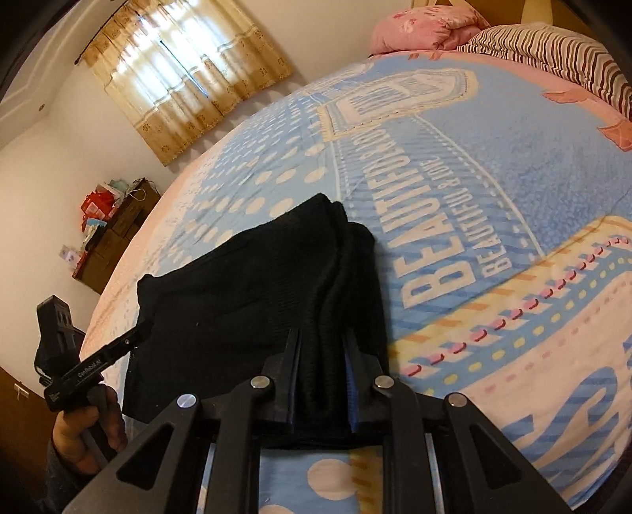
camera depth of the pants at (237,297) = 157 mm
closer: point (504,390) or point (352,465) = point (504,390)
point (339,252) camera distance = 136 mm
point (482,397) camera range = 83 mm
measured depth of point (474,379) = 90 mm
sensor-to-point (396,120) distance = 266 mm
camera range to point (213,236) = 320 mm
